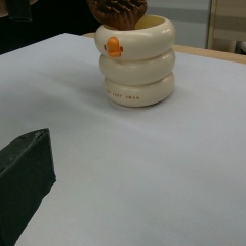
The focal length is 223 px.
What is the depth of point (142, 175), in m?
0.209
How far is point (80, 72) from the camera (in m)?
0.414
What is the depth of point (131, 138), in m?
0.252
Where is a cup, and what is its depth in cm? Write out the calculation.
Pixel: (137, 62)
Endpoints: (133, 30), (149, 104)
Size in pixels = sqrt((149 - 133)^2 + (104 - 30)^2) = 76 px
True size ≈ 9.3 cm
Depth = focal length * true size / size in pixels = 223 * 9.3 / 76 = 27.3 cm
